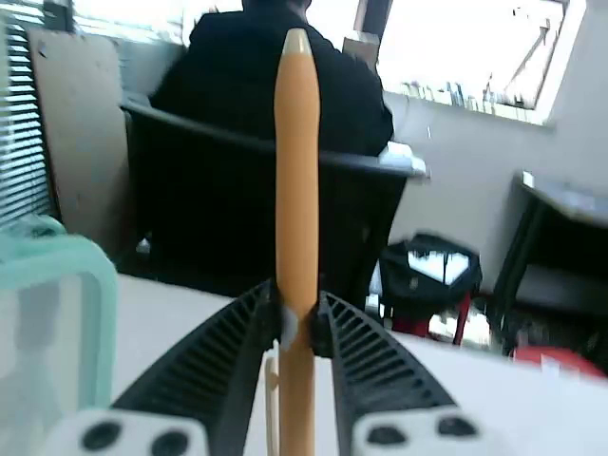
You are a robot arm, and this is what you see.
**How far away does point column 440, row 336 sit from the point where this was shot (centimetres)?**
Approximately 163.0 cm.

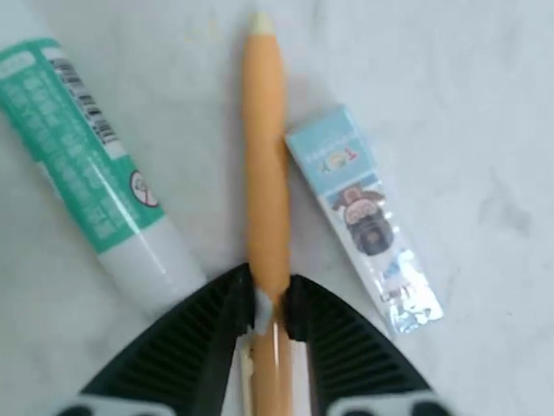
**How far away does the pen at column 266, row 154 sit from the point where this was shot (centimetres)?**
Approximately 11.9 cm.

